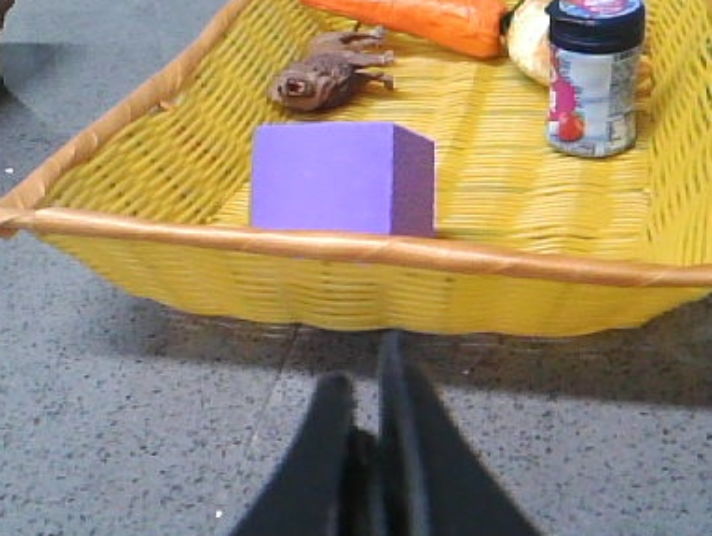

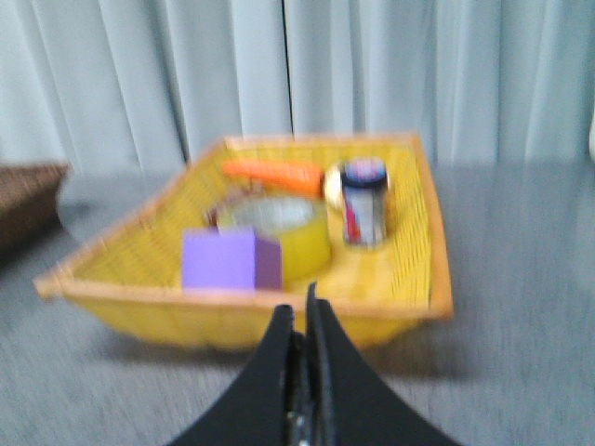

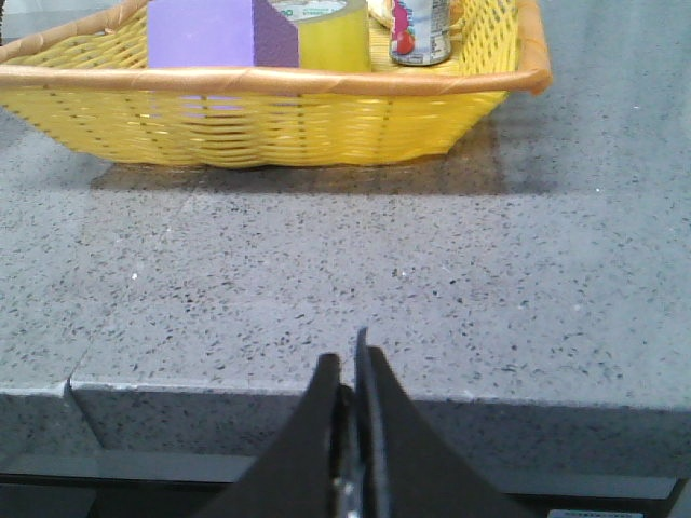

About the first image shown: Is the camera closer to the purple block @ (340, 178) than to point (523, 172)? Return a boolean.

true

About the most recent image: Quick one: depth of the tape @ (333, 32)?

The camera is 13.5 in from the tape @ (333, 32).

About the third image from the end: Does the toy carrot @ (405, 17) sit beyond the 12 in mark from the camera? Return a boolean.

true

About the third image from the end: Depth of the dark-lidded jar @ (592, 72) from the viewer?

The camera is 17.9 in from the dark-lidded jar @ (592, 72).

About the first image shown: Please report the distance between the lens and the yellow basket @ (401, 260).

Close to 12.5 in.

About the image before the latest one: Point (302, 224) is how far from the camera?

The depth is 16.8 in.

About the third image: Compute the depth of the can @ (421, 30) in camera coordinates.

Its depth is about 15.5 in.

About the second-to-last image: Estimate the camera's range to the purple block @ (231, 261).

Close to 12.9 in.

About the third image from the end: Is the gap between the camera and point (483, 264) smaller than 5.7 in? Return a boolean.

false

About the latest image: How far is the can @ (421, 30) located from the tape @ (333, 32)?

Best guess: 3.3 in.

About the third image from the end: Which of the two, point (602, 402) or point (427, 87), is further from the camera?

Point (427, 87) lies farther out.

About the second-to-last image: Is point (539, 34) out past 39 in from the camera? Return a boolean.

false

